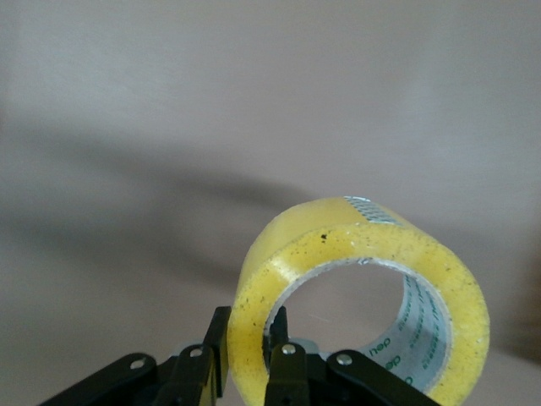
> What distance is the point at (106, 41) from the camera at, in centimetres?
The depth is 32 cm.
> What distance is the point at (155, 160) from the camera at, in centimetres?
The depth is 33 cm.
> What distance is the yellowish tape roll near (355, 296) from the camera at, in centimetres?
The depth is 33 cm.
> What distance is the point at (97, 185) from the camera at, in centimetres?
The depth is 34 cm.
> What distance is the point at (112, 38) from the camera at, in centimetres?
The depth is 31 cm.
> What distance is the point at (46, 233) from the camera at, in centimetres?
The depth is 35 cm.
